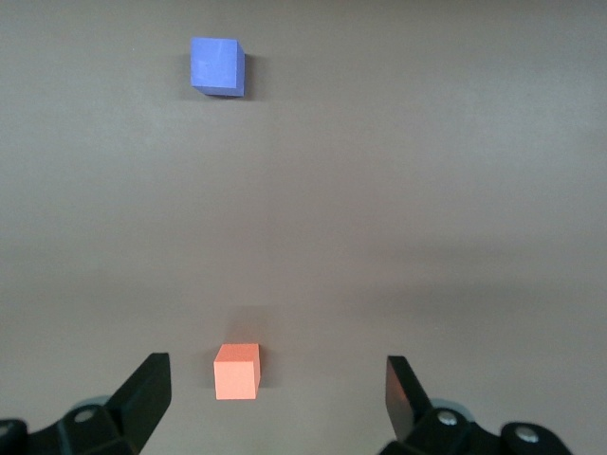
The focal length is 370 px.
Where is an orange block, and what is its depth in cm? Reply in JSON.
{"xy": [237, 369], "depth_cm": 55.1}
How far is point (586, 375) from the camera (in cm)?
62.0
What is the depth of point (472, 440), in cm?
10.0
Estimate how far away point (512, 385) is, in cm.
62.3
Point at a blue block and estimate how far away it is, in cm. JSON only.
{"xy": [218, 57], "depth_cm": 46.7}
